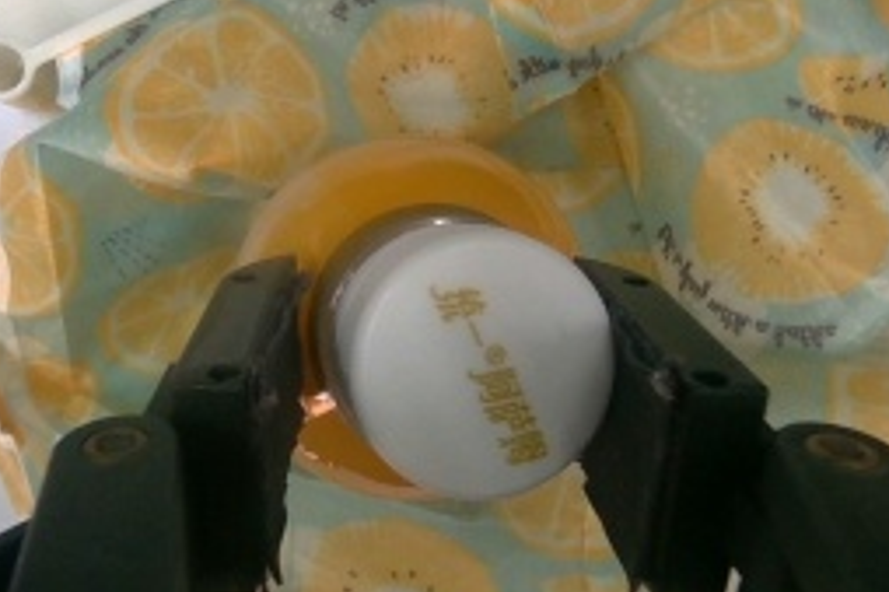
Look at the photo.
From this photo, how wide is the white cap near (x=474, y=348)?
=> 3.2 centimetres
